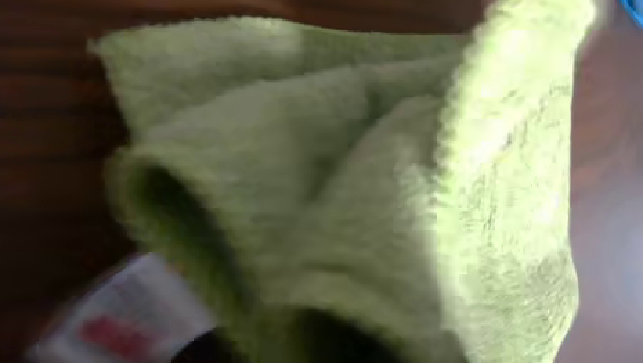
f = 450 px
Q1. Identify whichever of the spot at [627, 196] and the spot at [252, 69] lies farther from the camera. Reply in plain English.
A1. The spot at [627, 196] is the more distant one.

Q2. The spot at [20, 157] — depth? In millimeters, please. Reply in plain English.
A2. Close to 80 mm.

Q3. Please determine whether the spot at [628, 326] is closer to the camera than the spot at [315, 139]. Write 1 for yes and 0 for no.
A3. 0

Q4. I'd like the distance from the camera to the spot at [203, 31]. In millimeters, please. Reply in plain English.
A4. About 101 mm.

